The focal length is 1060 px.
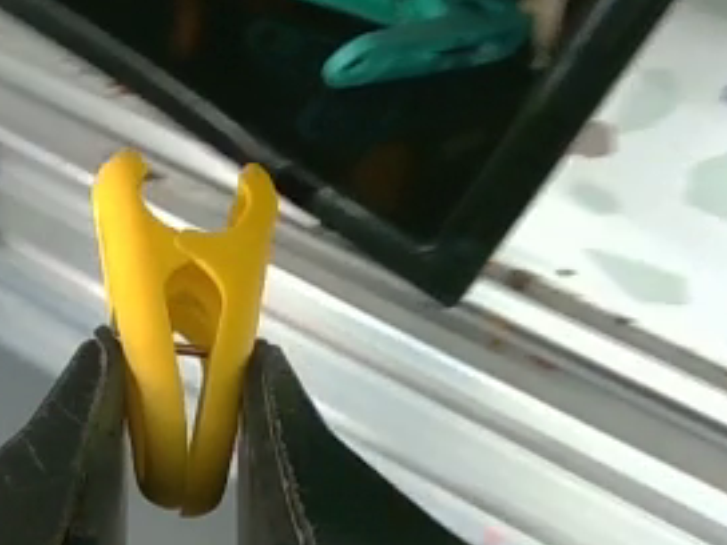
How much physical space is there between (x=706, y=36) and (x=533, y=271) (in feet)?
0.23

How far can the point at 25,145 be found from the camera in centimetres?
32.1

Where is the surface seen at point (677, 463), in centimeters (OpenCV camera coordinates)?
(7.8, 4.8, 28.3)

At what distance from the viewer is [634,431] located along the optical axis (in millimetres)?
284

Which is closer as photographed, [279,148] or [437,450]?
[279,148]

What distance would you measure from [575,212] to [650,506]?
0.09 metres

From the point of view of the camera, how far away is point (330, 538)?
84 mm

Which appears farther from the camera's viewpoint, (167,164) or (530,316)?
(167,164)

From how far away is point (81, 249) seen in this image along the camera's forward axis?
0.33 meters

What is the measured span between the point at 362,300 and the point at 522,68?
0.10m

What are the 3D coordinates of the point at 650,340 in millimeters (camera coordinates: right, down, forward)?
(68, 16, 269)

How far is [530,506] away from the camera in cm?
30.9

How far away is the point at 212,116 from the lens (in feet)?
0.62

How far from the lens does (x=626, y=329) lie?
0.886ft

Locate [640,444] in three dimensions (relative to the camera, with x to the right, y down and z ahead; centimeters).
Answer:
(7.0, 4.4, 28.5)

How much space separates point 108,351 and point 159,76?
0.228 feet

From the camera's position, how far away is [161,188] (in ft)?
1.02

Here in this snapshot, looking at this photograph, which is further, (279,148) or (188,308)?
(279,148)

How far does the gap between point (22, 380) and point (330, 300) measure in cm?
14.5

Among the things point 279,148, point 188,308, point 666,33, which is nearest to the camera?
point 188,308

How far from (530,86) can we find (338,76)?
0.156 feet

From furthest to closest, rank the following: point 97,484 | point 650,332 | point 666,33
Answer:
point 650,332 > point 666,33 > point 97,484

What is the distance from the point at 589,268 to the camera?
26.4 centimetres
